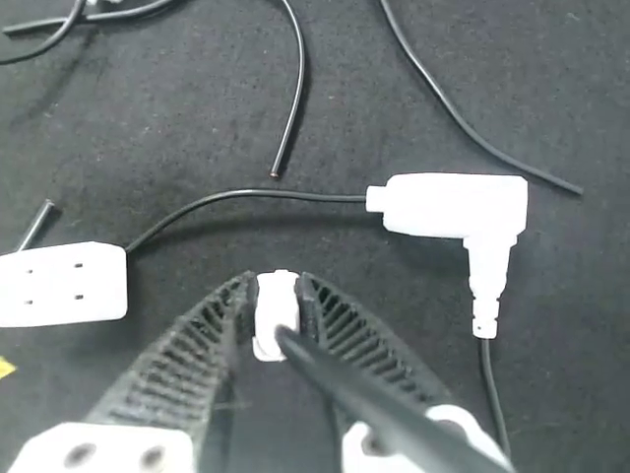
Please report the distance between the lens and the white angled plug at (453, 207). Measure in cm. 16.2
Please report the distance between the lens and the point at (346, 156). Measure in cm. 19.4
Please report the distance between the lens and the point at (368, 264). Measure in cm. 18.4
